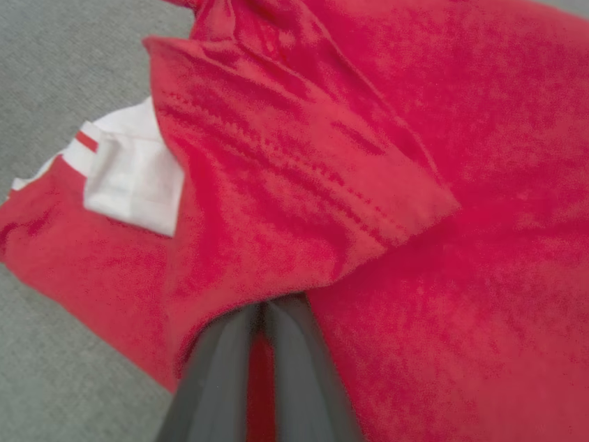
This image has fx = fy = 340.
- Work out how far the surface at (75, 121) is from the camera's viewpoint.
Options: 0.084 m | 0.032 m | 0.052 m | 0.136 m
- 0.136 m
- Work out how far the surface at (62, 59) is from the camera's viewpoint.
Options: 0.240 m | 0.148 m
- 0.148 m
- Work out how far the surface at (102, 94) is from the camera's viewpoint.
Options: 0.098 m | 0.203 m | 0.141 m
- 0.141 m
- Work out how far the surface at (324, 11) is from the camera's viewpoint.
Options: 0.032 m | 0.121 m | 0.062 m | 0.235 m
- 0.121 m
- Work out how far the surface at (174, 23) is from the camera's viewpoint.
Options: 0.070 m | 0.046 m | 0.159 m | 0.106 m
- 0.159 m
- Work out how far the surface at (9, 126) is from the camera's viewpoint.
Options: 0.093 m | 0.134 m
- 0.134 m
